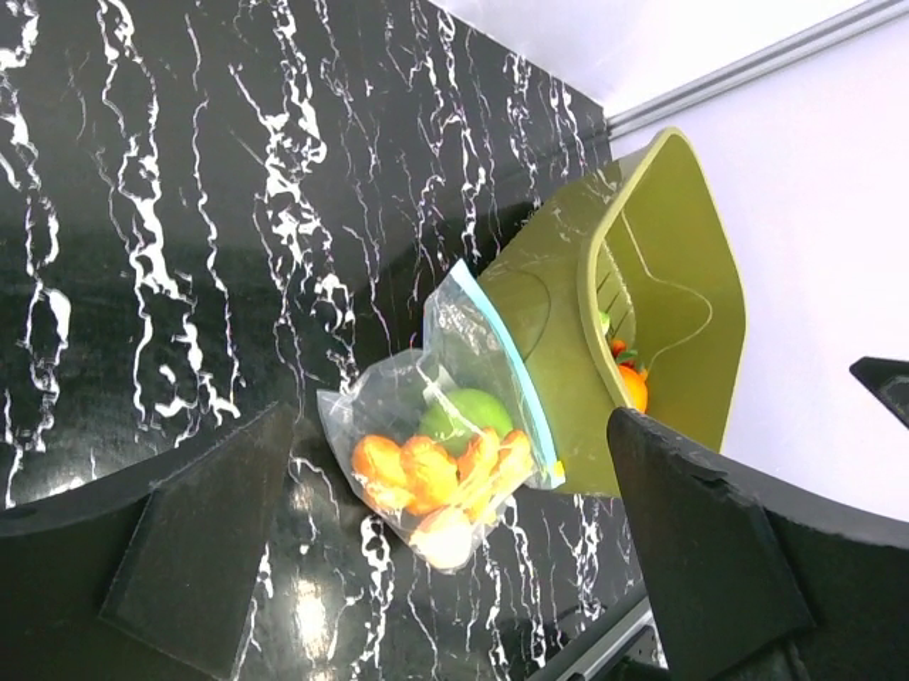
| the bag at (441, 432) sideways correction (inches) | 0.4 to the left |
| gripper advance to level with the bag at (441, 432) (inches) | 5.2 |
